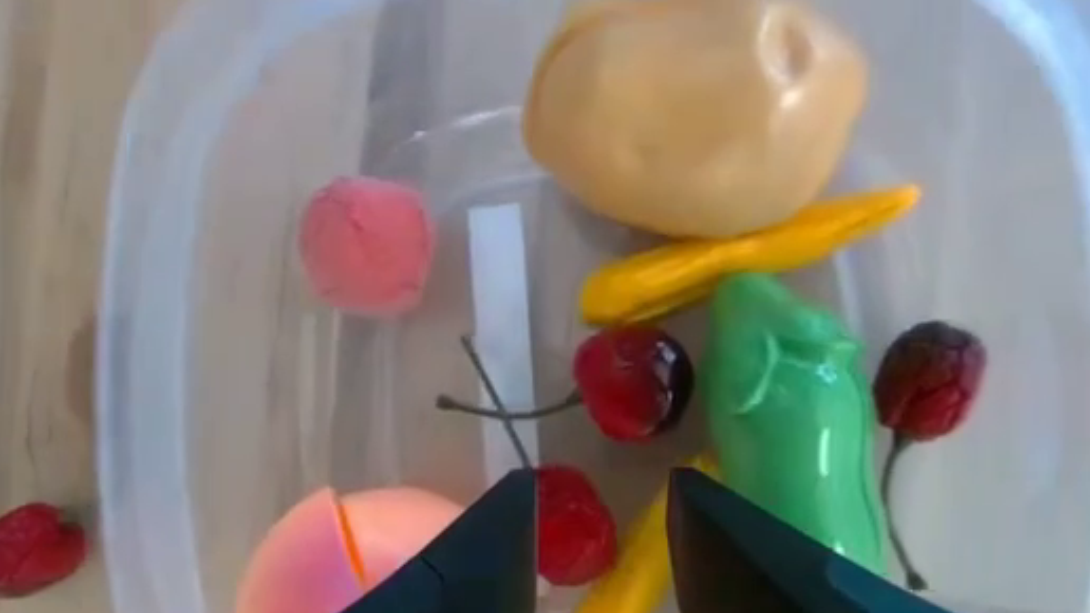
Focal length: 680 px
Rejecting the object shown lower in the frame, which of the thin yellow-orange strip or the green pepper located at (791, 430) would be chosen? The thin yellow-orange strip.
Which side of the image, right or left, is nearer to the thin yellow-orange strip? Right.
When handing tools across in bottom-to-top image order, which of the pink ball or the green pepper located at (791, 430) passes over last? The pink ball.
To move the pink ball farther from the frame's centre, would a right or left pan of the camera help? Right.
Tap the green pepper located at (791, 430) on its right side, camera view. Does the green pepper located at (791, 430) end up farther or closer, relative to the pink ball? Closer.
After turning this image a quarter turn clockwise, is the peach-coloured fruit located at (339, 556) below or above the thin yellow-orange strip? Above.
